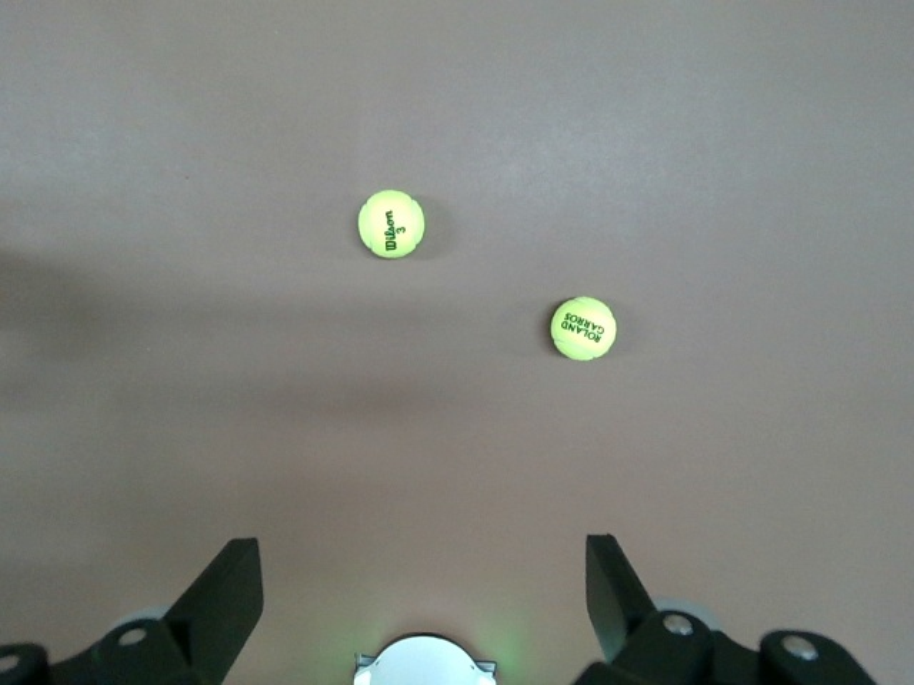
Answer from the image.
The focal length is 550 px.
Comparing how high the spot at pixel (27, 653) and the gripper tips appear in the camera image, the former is lower.
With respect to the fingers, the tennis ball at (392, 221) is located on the left.
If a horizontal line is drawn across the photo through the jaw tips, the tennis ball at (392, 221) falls above it.
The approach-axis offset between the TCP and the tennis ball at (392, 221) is 40.5 cm.
